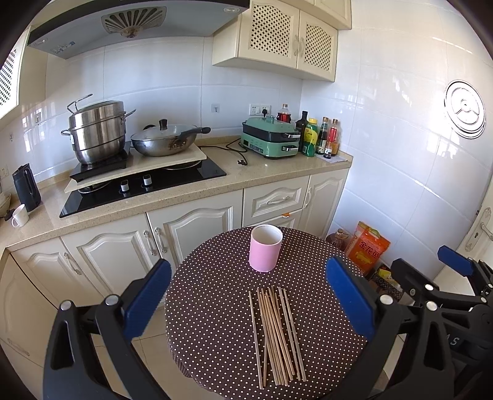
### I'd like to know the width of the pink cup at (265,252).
Just about 7.8 cm.

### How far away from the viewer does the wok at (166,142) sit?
Looks like 66.4 cm.

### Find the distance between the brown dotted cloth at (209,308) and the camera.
Estimated at 39.5 cm.

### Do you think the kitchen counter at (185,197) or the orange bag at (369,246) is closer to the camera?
The nearer one is the kitchen counter.

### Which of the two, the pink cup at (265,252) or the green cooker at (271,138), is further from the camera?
My answer is the green cooker.

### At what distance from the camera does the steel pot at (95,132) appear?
Roughly 52.8 cm.

